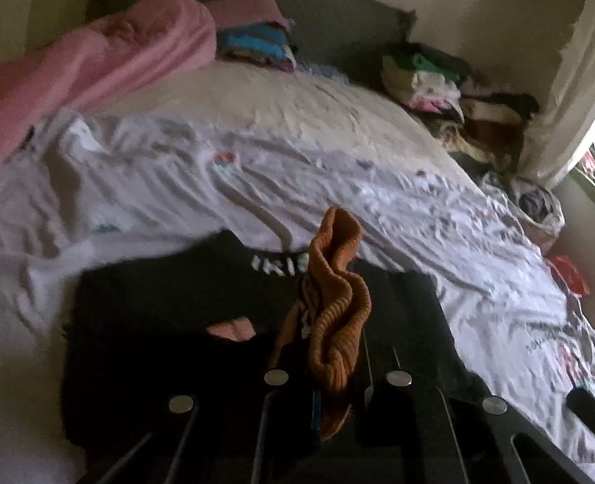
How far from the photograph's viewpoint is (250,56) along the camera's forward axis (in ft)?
4.346

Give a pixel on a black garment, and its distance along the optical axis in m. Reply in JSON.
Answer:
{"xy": [177, 322], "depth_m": 0.253}

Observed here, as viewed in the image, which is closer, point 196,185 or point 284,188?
point 196,185

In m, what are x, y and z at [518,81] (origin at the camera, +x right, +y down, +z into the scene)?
(1.516, -1.161, 1.526)

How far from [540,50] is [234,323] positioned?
2678mm

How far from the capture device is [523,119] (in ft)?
4.921

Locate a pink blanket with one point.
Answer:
(64, 77)

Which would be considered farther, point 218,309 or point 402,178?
point 402,178

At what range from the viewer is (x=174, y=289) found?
277 millimetres

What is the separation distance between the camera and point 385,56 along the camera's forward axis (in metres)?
1.662

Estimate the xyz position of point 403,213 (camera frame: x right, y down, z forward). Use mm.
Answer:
(195, -53, 543)

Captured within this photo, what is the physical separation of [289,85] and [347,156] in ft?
2.314

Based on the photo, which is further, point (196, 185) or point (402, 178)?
point (402, 178)

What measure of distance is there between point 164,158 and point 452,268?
495mm

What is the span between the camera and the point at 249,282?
1.030 feet

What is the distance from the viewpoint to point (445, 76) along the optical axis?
1.391 metres

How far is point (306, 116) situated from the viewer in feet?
2.947

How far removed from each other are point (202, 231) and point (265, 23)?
4.643ft

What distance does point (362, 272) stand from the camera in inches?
14.64
